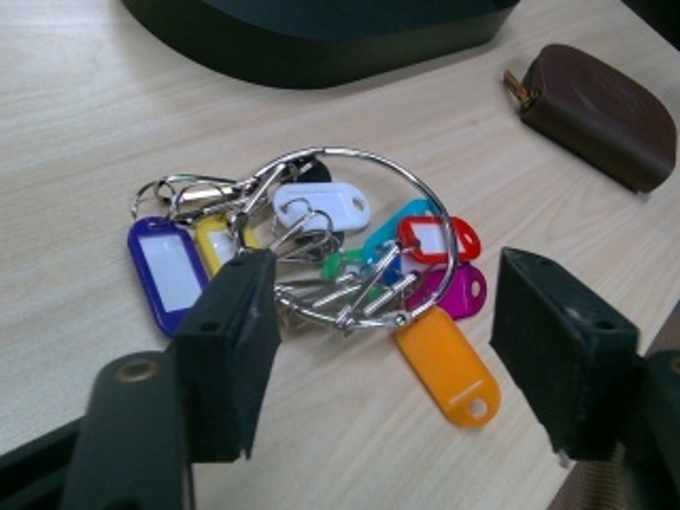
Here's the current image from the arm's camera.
Going by depth from the camera, is the brown leather zip pouch at column 600, row 111 the nearer one relative to the black oval tray at column 317, row 47?
1: Yes
2: No
Answer:
2
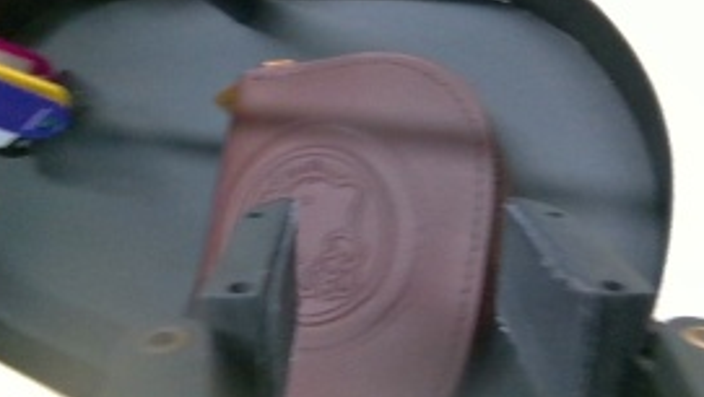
Going by depth from the camera, is the spot at column 45, row 356 the nearer one relative to the black oval tray at column 603, row 66?
1: No
2: Yes
Answer:
1
